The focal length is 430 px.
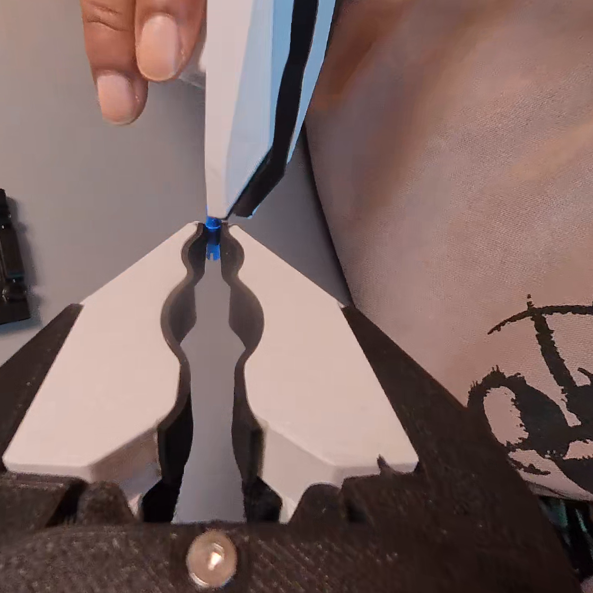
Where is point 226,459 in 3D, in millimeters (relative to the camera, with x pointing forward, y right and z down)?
(225, -40, 84)

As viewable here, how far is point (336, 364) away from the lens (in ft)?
0.281

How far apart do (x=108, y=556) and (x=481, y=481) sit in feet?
0.174

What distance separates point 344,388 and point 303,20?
0.382 feet

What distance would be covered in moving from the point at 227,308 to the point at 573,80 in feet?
0.647

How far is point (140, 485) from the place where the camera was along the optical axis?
6.9 cm

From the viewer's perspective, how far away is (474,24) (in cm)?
23.3

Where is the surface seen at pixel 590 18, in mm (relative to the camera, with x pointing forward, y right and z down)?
(212, 126, -124)

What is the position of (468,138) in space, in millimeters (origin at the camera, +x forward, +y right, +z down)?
(243, 86, -85)

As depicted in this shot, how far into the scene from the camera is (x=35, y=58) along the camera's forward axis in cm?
17.9

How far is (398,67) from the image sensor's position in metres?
0.257

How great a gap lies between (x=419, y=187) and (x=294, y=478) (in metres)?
0.222

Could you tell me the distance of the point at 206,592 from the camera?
4.9cm

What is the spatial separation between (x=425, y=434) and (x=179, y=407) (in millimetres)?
40

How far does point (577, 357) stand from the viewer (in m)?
0.249

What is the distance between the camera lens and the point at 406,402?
8.1 cm

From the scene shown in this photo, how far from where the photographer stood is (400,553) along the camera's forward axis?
0.056 meters
